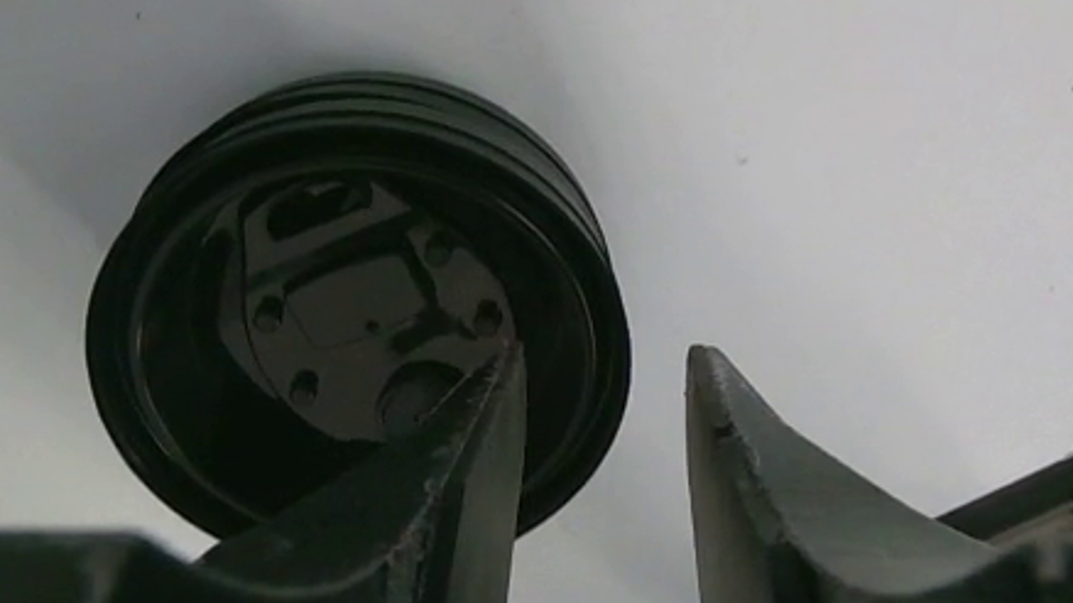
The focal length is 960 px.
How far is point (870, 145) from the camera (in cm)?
20.1
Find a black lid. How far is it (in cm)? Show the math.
Position in the image: (356, 236)
Edge pixels: (91, 308), (617, 299)
Span in pixels = √((617 - 91)² + (308 - 299)²) = 526 px
Physical span ≈ 8.6 cm
Distance = focal length × physical span / span in pixels = 960 × 8.6 / 526 = 15.7 cm
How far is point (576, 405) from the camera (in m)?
0.17
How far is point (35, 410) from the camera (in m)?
0.21
